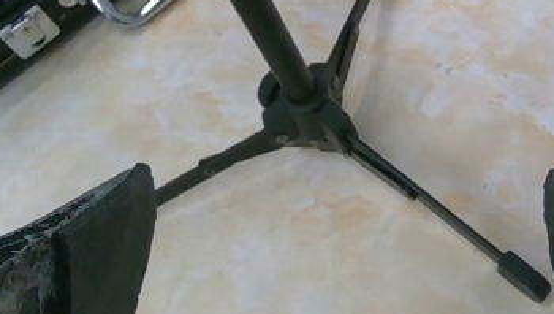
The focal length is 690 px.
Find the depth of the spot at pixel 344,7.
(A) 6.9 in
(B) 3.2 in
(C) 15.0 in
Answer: (C) 15.0 in
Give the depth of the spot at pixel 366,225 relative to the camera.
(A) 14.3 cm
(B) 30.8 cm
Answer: (B) 30.8 cm
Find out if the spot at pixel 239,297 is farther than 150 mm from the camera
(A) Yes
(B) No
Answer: (A) Yes
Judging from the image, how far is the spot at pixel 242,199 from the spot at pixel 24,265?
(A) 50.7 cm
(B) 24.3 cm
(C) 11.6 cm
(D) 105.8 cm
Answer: (B) 24.3 cm
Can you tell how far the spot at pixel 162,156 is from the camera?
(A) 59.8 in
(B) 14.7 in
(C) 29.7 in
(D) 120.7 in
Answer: (B) 14.7 in
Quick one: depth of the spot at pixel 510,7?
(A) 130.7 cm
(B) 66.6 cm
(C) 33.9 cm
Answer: (C) 33.9 cm
